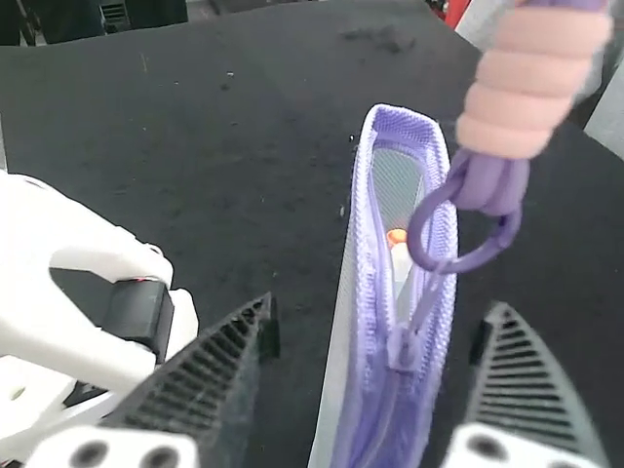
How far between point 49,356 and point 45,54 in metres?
0.45

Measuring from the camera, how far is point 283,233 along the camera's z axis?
0.38 metres

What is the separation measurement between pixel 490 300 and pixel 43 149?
0.41m

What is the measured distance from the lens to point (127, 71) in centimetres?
48.3

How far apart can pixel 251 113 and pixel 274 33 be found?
149 mm

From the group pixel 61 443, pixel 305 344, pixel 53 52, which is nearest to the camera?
pixel 61 443

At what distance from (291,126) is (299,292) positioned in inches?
7.43

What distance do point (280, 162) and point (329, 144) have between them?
0.180ft

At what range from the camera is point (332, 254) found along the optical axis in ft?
1.20

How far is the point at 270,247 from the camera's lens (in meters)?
0.37

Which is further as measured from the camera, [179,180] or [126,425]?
[179,180]

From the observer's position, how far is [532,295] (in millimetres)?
358

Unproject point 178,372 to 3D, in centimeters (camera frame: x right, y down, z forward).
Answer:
(-2.7, 3.0, 9.4)

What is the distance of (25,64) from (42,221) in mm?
407

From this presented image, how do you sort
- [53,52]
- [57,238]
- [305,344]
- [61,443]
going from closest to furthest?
[61,443], [57,238], [305,344], [53,52]

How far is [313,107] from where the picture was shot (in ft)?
1.55

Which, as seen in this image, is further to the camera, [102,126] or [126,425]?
[102,126]

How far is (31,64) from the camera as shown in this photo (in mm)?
481

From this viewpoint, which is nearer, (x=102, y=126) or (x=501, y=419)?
(x=501, y=419)

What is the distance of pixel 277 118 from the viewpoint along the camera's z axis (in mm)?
457

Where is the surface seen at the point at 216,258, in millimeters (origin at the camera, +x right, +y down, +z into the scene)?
(-73, 23, 355)

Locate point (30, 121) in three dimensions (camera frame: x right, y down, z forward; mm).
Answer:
(-267, -105, 429)

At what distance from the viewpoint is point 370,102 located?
48.2 cm
